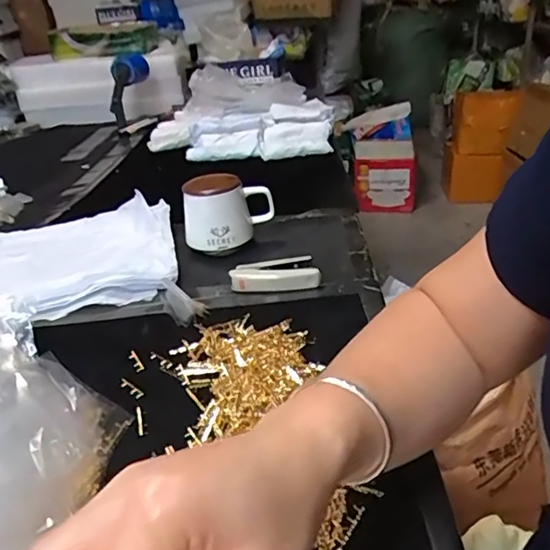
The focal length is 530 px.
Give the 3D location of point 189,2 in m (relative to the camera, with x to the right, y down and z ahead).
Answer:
(-0.370, -1.170, 2.269)

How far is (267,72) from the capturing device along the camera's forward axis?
54.92 inches

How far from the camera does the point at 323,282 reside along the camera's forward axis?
1.925ft

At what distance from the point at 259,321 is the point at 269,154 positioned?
0.585m

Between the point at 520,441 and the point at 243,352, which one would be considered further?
the point at 520,441

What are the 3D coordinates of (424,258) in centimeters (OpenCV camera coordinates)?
(66.8, -7.3, 236.5)

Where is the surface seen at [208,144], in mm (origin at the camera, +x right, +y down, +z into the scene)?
(-137, -269, 1085)

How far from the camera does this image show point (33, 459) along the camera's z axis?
0.343 metres

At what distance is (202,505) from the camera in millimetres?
180

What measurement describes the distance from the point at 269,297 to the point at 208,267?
4.58 inches

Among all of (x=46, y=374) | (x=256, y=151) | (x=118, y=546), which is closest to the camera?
(x=118, y=546)

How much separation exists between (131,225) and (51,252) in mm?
115

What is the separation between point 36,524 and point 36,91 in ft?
4.803

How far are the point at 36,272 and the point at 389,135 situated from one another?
1.889m

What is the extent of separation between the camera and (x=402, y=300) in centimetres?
36.3

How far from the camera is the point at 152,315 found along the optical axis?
56.9cm

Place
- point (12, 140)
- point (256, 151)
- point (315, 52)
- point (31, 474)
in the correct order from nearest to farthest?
point (31, 474) → point (256, 151) → point (12, 140) → point (315, 52)

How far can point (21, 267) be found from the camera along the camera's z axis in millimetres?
682

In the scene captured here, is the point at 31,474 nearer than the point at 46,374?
Yes

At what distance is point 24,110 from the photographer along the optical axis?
149.2cm

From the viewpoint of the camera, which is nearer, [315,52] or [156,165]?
[156,165]

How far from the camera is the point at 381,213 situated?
2.452 metres

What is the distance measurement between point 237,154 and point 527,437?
711 mm
